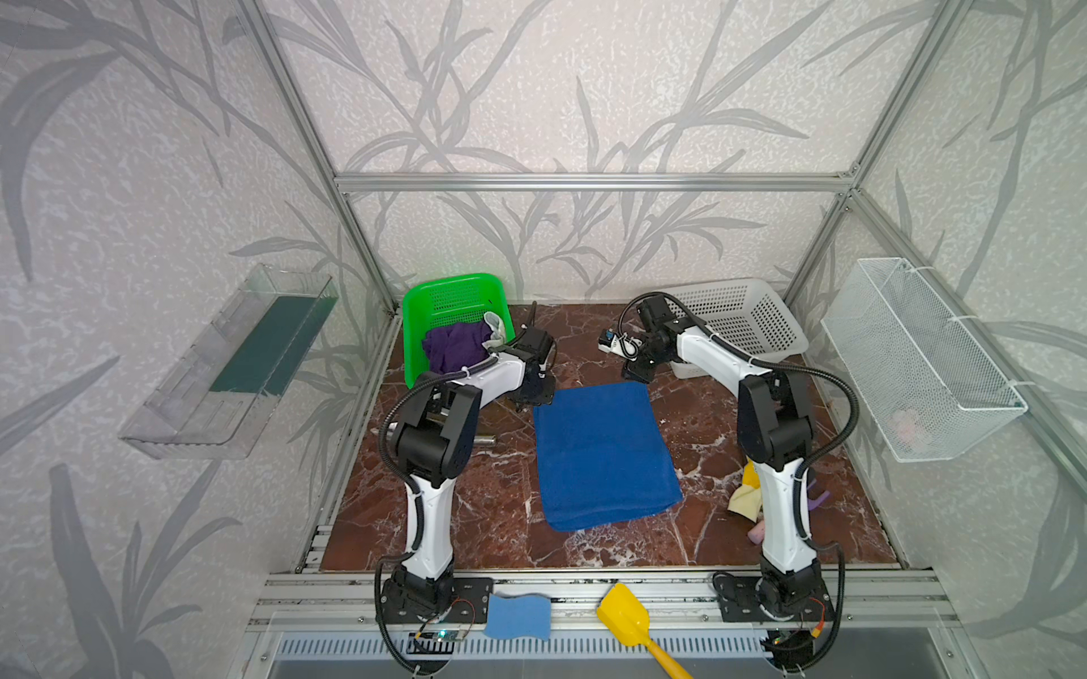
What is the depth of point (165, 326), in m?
0.59
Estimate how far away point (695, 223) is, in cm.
108.9
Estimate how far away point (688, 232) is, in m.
1.11
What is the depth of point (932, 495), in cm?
78.9
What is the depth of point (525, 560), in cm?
80.0
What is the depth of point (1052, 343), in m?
0.59
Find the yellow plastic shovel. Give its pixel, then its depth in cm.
(624, 612), 72.8 cm
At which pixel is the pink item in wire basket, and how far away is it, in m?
(903, 425), 0.749 m
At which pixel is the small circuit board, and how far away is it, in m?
(444, 641), 0.725 m
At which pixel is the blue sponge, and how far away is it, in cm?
(519, 615), 71.0 cm
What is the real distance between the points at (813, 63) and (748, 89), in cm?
12.1
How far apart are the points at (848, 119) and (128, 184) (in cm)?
123.8
